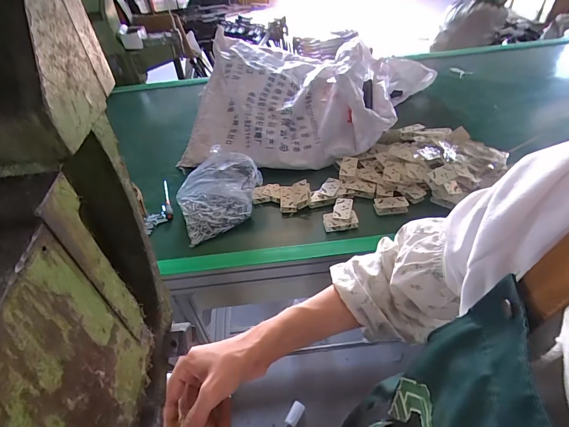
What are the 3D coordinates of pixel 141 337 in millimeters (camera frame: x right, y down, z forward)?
(-87, 76, 206)

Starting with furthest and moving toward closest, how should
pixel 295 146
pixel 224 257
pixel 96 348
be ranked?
pixel 295 146 → pixel 224 257 → pixel 96 348

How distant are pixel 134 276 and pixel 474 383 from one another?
244 millimetres

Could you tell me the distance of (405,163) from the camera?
89.5 centimetres

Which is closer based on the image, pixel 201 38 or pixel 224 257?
pixel 224 257

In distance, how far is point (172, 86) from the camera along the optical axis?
66.57 inches

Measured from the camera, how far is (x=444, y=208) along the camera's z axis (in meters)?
0.868

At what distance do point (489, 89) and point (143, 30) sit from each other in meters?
1.792

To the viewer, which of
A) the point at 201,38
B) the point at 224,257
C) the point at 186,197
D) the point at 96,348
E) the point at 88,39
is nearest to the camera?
the point at 96,348

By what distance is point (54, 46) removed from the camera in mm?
149

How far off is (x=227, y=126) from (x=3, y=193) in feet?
3.195

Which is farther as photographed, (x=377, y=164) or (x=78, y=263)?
(x=377, y=164)

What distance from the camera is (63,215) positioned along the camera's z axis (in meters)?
0.143

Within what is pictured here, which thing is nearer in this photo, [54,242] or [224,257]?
[54,242]

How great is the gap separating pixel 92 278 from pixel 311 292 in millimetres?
782

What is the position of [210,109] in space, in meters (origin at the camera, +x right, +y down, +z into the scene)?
(-0.255, -0.355, 1.162)

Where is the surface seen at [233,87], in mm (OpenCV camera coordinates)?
(-162, -396, 1069)

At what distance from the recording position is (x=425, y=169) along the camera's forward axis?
2.914 feet

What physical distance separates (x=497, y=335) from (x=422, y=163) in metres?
0.748

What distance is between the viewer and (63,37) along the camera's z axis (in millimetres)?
157

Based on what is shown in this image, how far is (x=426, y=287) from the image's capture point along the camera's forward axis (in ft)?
1.139

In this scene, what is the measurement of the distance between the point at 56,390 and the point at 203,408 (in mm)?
235

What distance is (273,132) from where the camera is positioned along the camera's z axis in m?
1.006
